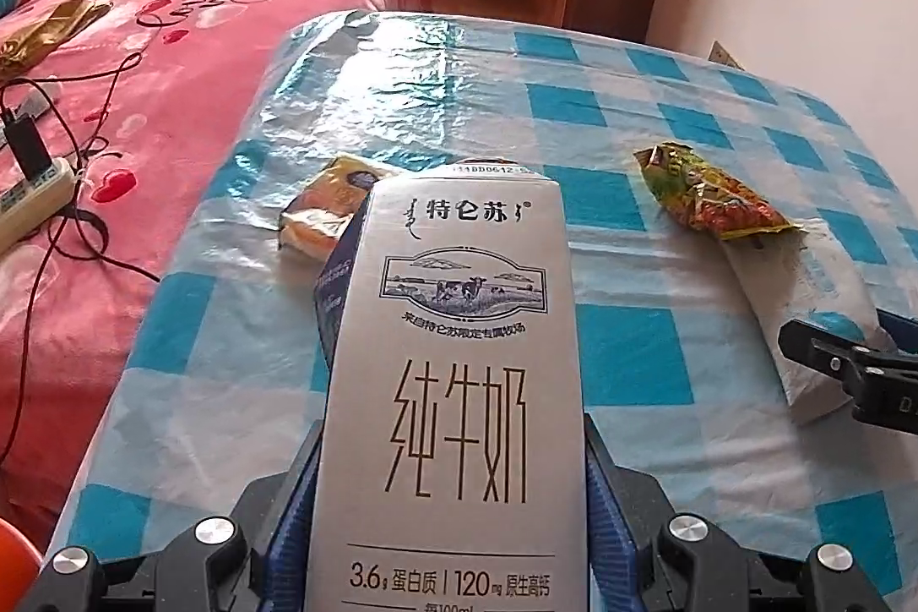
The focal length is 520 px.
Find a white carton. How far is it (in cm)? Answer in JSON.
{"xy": [448, 542], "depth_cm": 8.8}
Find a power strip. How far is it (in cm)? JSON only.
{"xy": [25, 205], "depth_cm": 38.9}
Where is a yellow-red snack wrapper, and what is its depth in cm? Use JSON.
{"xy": [696, 190], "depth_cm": 26.3}
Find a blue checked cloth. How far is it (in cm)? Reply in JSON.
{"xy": [222, 385], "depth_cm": 20.0}
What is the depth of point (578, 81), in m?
0.396
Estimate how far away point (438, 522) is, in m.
0.089
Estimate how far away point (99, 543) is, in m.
0.149
